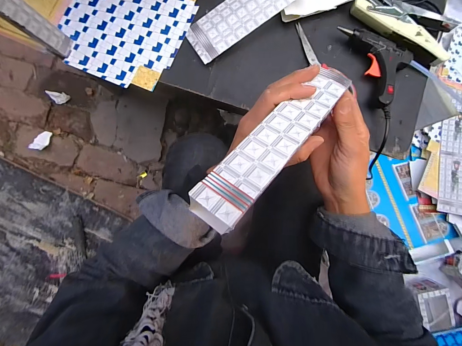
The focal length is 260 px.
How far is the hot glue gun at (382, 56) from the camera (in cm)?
41.0
